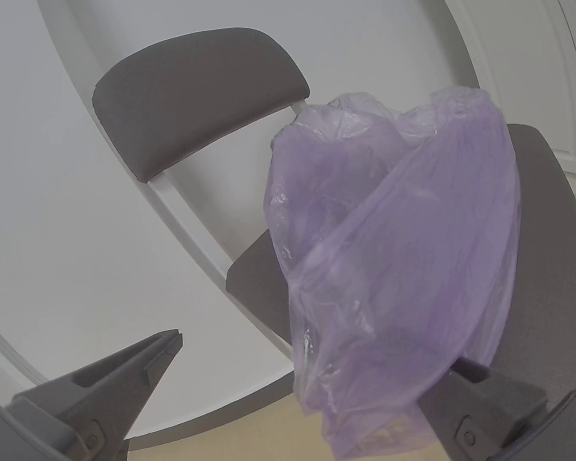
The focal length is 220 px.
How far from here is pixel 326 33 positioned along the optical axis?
535 millimetres

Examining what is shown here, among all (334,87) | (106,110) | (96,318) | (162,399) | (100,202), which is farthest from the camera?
(334,87)

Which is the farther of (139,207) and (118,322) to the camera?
(118,322)

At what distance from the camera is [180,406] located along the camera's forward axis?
0.432m

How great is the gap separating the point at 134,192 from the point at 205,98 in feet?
0.601

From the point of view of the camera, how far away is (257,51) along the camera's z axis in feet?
1.108

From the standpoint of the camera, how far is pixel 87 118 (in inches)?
8.99

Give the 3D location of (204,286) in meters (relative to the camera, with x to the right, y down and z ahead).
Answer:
(-0.150, 0.103, 0.368)

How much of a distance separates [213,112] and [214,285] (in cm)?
29.2

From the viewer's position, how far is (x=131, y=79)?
0.723 feet

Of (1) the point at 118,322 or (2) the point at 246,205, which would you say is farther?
(2) the point at 246,205

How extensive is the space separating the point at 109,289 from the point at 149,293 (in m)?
0.079

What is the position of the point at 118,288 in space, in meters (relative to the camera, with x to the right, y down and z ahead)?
(-0.306, 0.107, 0.318)

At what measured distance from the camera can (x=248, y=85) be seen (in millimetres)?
324

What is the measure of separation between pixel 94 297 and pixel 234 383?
1.210 feet

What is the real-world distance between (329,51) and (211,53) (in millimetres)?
462

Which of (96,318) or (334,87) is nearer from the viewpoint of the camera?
(96,318)

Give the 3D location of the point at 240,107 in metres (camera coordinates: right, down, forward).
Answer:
(-0.076, -0.200, 0.316)

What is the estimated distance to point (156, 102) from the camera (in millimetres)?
243

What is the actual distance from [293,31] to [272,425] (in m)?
1.116

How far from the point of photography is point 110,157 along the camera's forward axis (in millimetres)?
261

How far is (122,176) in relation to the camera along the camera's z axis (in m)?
0.276

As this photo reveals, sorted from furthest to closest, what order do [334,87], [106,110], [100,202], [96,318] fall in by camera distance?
1. [334,87]
2. [96,318]
3. [100,202]
4. [106,110]
